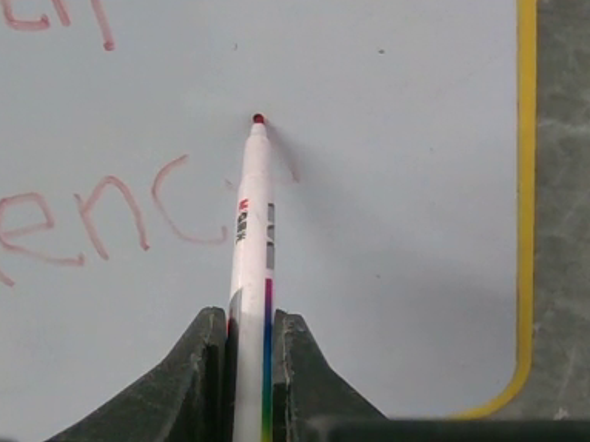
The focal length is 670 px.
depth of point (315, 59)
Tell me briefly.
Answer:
In camera coordinates, point (315, 59) has a depth of 0.200 metres.
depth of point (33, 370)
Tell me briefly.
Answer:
In camera coordinates, point (33, 370) has a depth of 0.233 metres.
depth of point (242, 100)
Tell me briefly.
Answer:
In camera coordinates, point (242, 100) has a depth of 0.201 metres.
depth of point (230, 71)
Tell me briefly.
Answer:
In camera coordinates, point (230, 71) has a depth of 0.196 metres.
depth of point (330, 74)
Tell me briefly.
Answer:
In camera coordinates, point (330, 74) has a depth of 0.203 metres.
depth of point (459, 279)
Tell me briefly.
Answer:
In camera coordinates, point (459, 279) has a depth of 0.251 metres.
